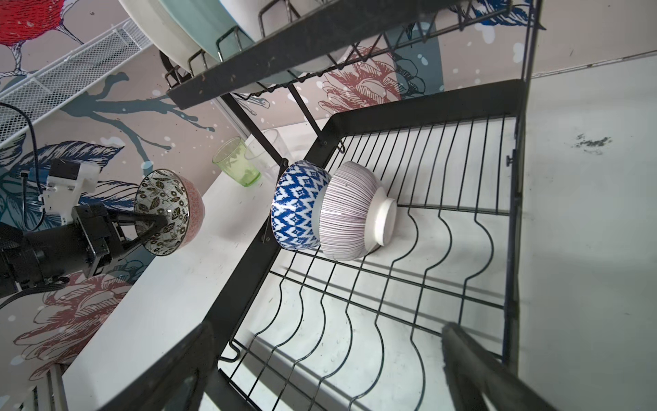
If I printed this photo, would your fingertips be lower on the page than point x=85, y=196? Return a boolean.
true
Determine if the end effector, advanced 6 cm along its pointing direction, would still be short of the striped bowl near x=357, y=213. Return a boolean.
true
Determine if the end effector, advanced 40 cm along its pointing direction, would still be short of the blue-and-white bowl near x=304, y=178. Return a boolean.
false
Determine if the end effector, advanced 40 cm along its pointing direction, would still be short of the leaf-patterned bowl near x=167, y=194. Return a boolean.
false
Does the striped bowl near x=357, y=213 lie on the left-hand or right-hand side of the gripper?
right
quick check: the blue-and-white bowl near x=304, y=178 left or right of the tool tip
left
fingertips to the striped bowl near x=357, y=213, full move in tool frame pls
right 3.2 cm, down 2.5 cm, forward 13.8 cm
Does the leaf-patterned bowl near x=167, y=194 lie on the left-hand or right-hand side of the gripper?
left
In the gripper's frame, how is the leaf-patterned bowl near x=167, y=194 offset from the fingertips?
left 25.0 cm, down 6.7 cm, forward 27.3 cm
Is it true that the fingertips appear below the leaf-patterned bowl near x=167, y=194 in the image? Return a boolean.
true
